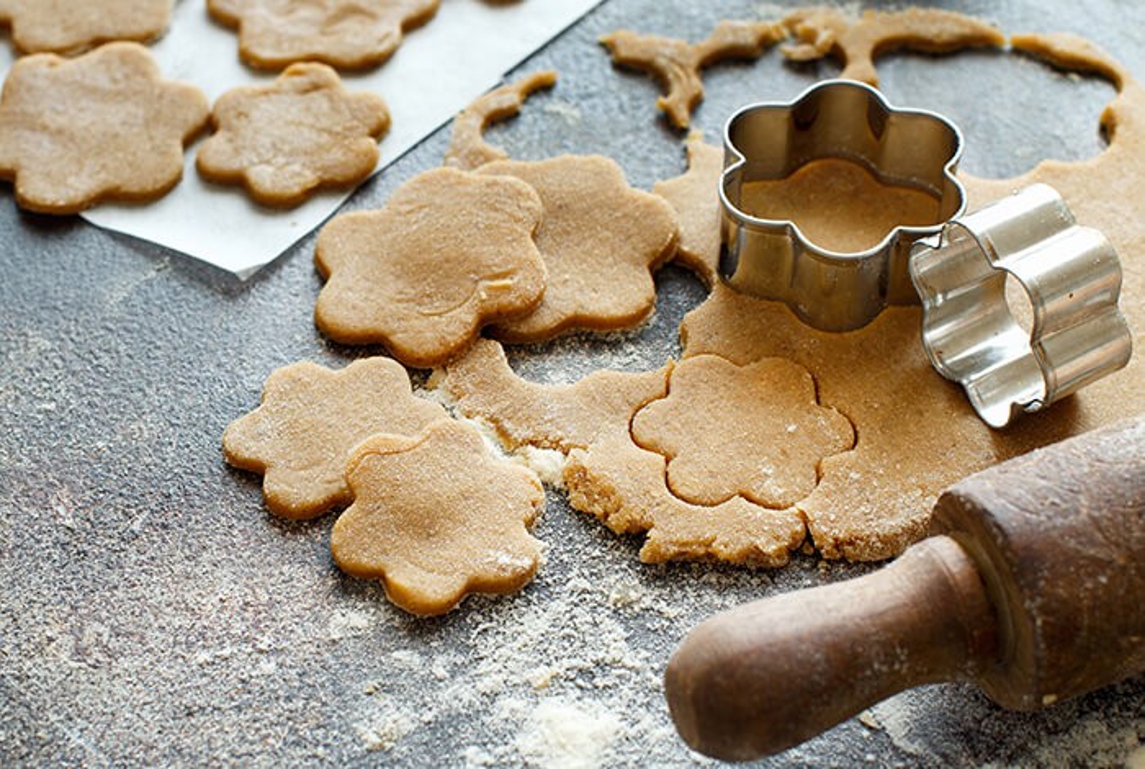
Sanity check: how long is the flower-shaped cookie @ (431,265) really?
around 73mm
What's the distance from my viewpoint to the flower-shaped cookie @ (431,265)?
around 597mm
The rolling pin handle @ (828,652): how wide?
around 30mm
